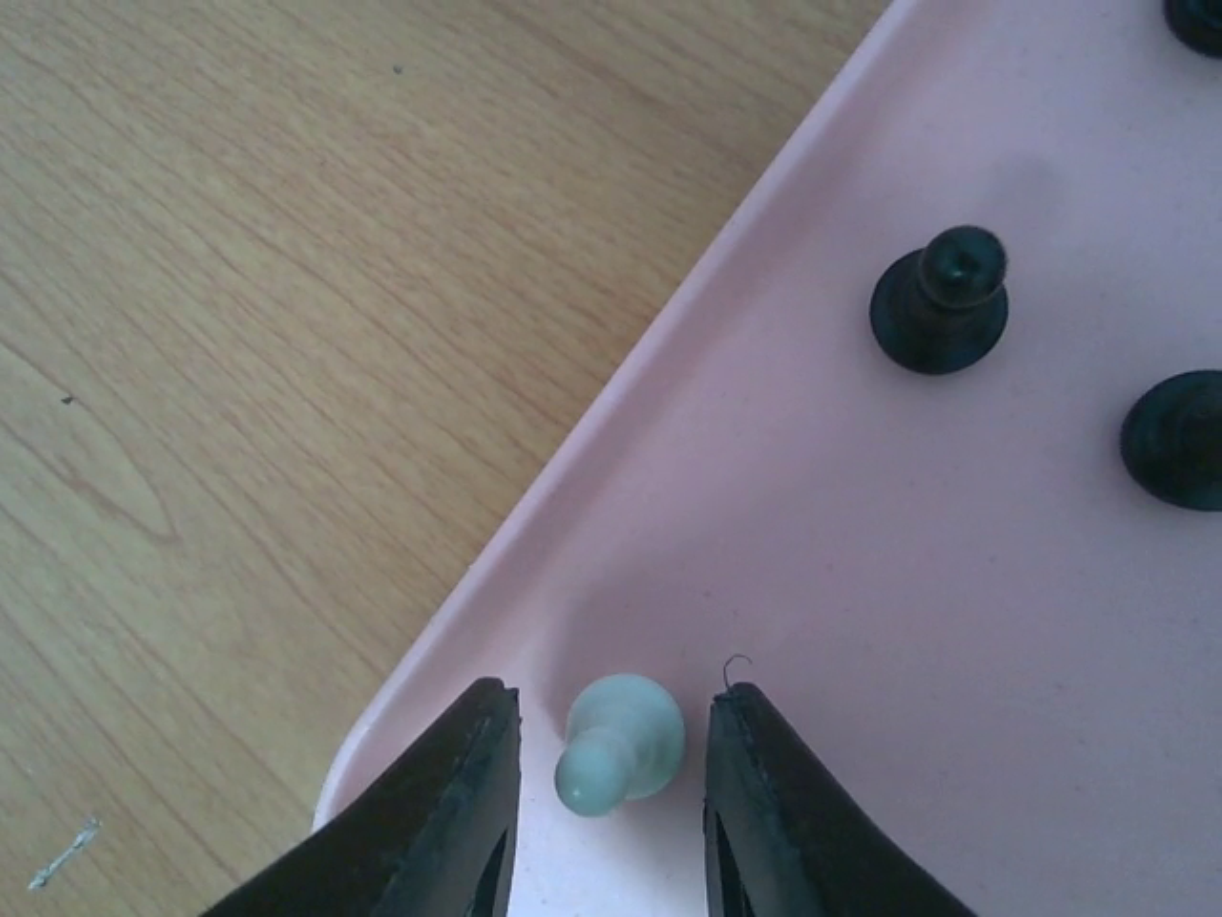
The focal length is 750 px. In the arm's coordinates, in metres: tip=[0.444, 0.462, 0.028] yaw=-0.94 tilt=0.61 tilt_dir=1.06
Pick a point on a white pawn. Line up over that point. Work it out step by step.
White pawn: at (625, 734)
Where the gripper would land: (620, 722)
Gap right in the image: about 0.002 m
Gap up in the image: about 0.000 m
Image right, in the arm's axes = (cos(yaw), sin(yaw)) = (cos(-0.94), sin(-0.94)) = (0.590, -0.808)
Image up, in the arm's axes = (-sin(yaw), cos(yaw)) = (0.808, 0.590)
Move = gap right * image right + gap up * image up = 0.002 * (0.590, -0.808) + 0.000 * (0.808, 0.590) = (0.001, -0.002) m
Target = tip + move = (0.444, 0.462) + (0.001, -0.002) = (0.445, 0.460) m
Distance to move = sqrt(0.001^2 + (-0.002)^2) = 0.002 m
Lined up before the move (within 0.02 m)? 0.002 < 0.02, so yes
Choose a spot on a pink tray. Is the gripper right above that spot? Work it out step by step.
Pink tray: at (978, 619)
Where the gripper would land: (620, 722)
Gap right in the image: about 0.044 m
Gap up in the image: about 0.014 m
Image right, in the arm's axes = (cos(yaw), sin(yaw)) = (cos(-0.94), sin(-0.94)) = (0.590, -0.808)
Image up, in the arm's axes = (-sin(yaw), cos(yaw)) = (0.808, 0.590)
Move = gap right * image right + gap up * image up = 0.044 * (0.590, -0.808) + 0.014 * (0.808, 0.590) = (0.037, -0.027) m
Target = tip + move = (0.444, 0.462) + (0.037, -0.027) = (0.481, 0.435) m
Distance to move = sqrt(0.037^2 + (-0.027)^2) = 0.046 m
Lined up (within 0.02 m)? 0.046 >= 0.02, so no
